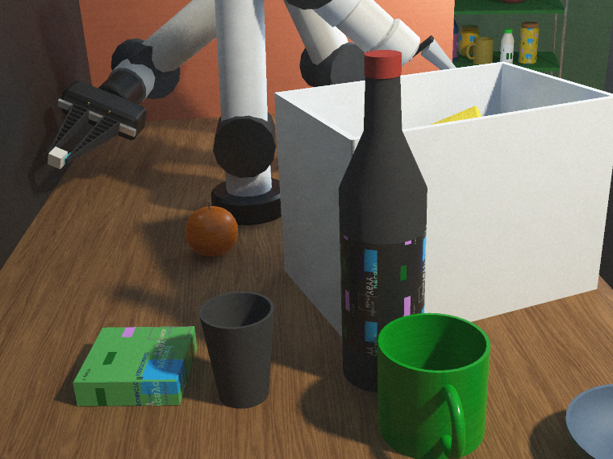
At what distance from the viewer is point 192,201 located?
1160 millimetres

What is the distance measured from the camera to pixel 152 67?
124.7 cm

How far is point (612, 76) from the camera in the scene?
160.0cm

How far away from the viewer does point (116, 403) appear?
2.296ft

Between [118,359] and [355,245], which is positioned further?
[118,359]

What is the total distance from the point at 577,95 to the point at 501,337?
0.899ft

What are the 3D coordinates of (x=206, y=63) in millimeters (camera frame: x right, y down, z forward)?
(-201, -334, 1546)

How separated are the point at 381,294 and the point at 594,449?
210 millimetres

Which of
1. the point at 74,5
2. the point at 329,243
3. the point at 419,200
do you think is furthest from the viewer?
the point at 74,5

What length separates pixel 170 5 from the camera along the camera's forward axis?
4.912ft

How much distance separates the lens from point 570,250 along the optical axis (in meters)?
0.828

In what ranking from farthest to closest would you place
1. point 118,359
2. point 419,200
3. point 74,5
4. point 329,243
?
point 74,5
point 329,243
point 118,359
point 419,200

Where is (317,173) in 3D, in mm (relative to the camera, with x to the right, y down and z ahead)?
(11, -56, 772)

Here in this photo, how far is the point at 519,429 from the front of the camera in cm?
65.0

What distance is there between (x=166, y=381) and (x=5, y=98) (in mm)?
537

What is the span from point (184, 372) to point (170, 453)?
97 mm

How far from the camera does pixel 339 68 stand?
1204mm

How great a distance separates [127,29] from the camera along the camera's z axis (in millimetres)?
1510

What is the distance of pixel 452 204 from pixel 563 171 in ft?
0.429

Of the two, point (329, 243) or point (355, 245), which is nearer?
point (355, 245)

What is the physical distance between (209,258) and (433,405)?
45.3 centimetres

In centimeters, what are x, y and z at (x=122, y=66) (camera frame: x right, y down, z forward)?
(-29.2, -25.9, 122.1)
